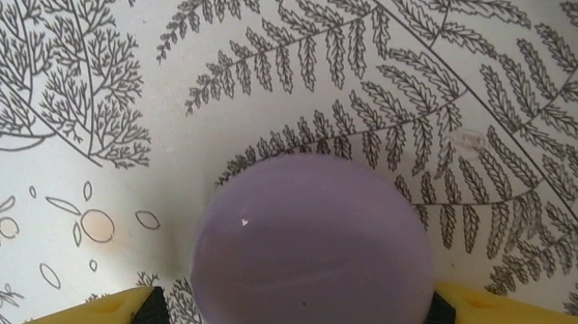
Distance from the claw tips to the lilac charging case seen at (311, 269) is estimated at 2.4 cm.
